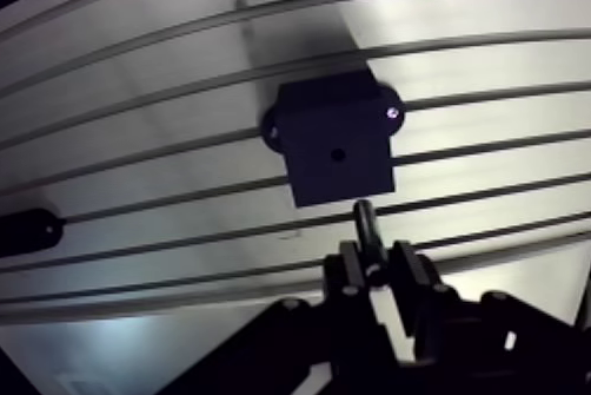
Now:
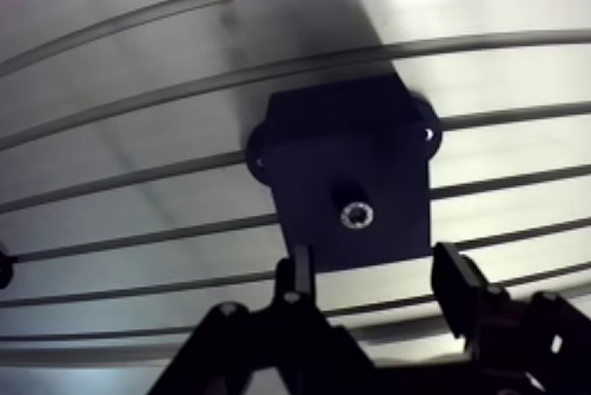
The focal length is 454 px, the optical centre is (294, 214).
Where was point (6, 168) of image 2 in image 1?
[64, 144]
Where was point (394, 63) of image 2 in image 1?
[368, 61]
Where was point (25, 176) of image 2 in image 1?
[80, 150]
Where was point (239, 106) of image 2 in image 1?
[256, 94]
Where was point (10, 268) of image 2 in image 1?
[60, 228]
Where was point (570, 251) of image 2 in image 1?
[521, 211]
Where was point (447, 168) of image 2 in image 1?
[408, 140]
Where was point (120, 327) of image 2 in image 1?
[151, 278]
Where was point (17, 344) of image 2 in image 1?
[55, 302]
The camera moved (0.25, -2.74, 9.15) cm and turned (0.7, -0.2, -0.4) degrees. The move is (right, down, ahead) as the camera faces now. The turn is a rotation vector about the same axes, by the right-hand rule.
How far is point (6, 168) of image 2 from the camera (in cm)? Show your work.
Match in image 1: (64, 144)
Lens distortion: too large to triangulate
Depth by eye ≈ 28.1 cm
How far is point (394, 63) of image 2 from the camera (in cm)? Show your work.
Match in image 1: (368, 61)
Lens distortion: too large to triangulate
Depth by eye ≈ 24.1 cm
